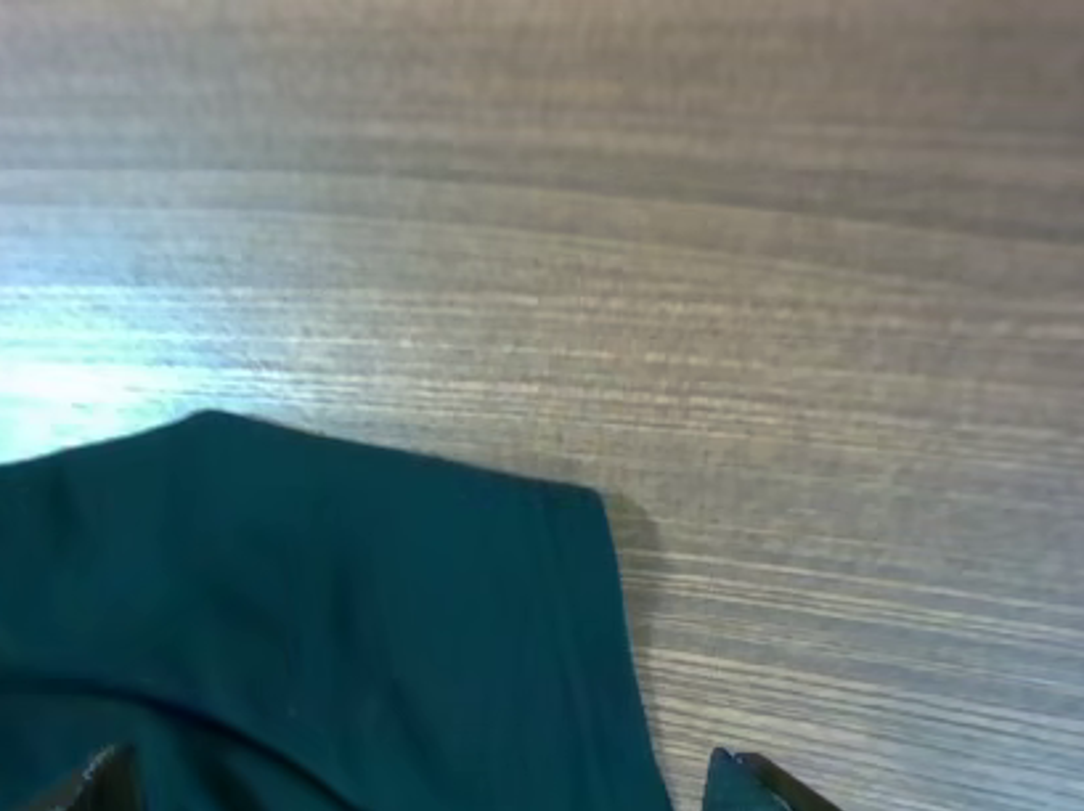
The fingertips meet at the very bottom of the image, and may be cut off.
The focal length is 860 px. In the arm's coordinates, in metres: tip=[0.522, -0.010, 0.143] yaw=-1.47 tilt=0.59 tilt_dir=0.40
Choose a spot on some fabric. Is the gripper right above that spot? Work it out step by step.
Fabric: at (255, 597)
Going straight down, the gripper lands at: (549, 668)
Error right in the image ≈ -0.090 m
Error up in the image ≈ 0.018 m
Image right, in the arm's axes = (cos(yaw), sin(yaw)) = (cos(-1.47), sin(-1.47)) = (0.101, -0.995)
Image up, in the arm's axes = (-sin(yaw), cos(yaw)) = (0.995, 0.101)
Move = error right * image right + error up * image up = -0.090 * (0.101, -0.995) + 0.018 * (0.995, 0.101) = (0.009, 0.091) m
Target = tip + move = (0.522, -0.010) + (0.009, 0.091) = (0.531, 0.081) m
Distance to move = sqrt(0.009^2 + 0.091^2) = 0.091 m
Lined up (within 0.02 m)? 0.091 >= 0.02, so no
